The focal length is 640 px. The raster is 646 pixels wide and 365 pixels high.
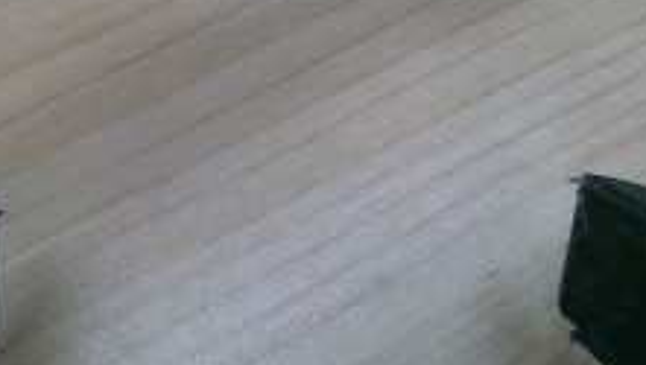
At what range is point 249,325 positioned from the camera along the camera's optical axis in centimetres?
10.4

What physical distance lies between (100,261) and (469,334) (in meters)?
0.06

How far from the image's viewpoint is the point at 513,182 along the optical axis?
12.3 centimetres

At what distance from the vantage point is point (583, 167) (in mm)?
126

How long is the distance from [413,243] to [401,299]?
0.41 inches

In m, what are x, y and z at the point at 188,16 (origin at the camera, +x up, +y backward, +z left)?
(0.036, -0.132, 0.029)

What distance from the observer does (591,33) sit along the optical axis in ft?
0.47

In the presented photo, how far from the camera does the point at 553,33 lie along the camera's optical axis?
0.462ft

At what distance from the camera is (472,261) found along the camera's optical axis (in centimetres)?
11.5

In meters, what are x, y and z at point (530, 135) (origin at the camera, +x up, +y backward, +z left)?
(0.009, -0.128, -0.038)

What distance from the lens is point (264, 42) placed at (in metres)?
0.13

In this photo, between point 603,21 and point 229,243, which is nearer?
point 229,243

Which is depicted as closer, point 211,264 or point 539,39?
point 211,264

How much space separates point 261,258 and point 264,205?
10 millimetres

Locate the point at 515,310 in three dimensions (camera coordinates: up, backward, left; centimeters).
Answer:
(-2.1, -11.2, -3.1)

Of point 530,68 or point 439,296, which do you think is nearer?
point 439,296

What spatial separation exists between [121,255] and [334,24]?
0.215 ft

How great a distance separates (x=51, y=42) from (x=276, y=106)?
0.162ft

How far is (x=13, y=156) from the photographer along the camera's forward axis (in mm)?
112

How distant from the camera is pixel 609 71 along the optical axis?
0.452ft

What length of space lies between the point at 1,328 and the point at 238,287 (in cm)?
4.0
